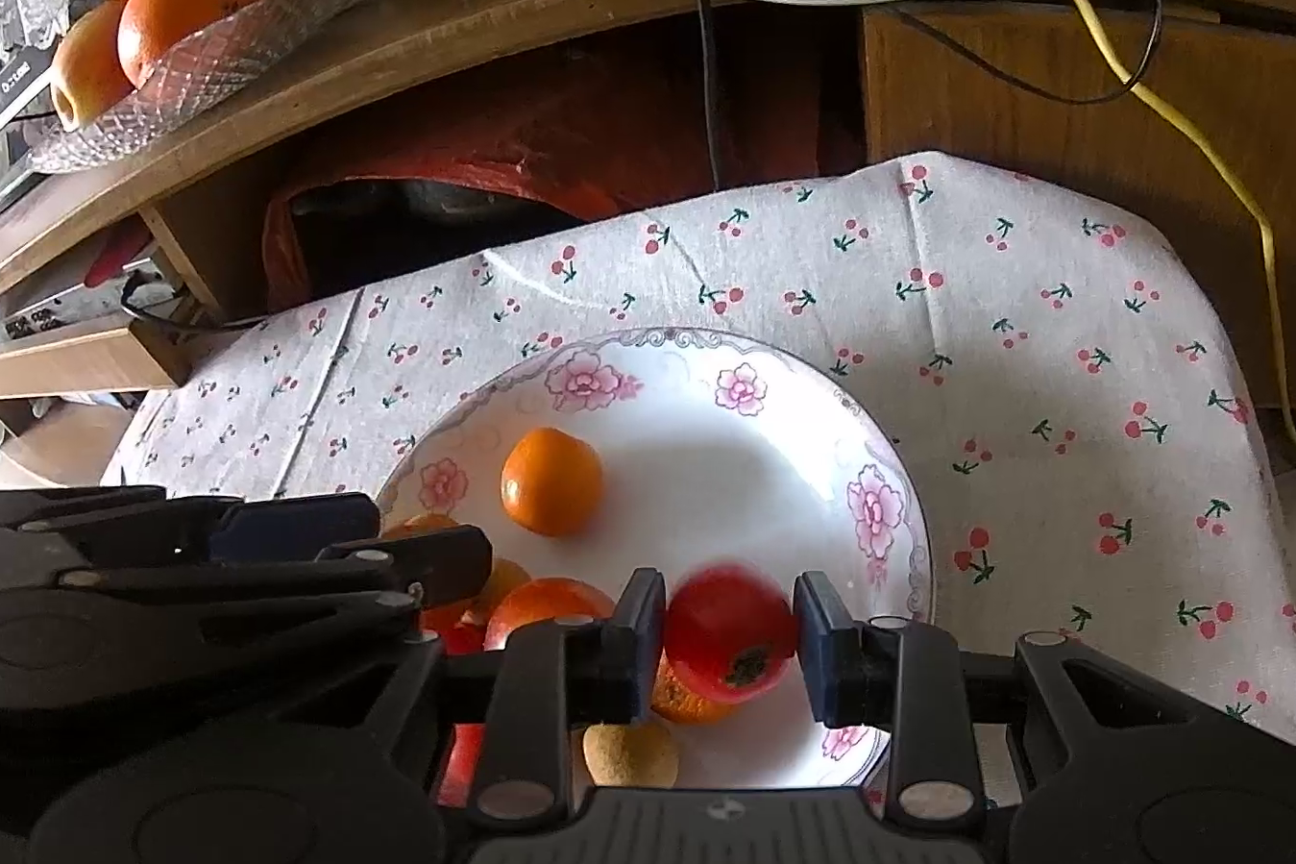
At what distance from the camera does the red tomato located at (732, 628) appear?
13.0 cm.
I'd like to know the width of the red tomato located at (732, 628).
2.5 cm.
How much is the distance from the red tomato located at (732, 628) to the plate located at (732, 450)?
10.7 cm.
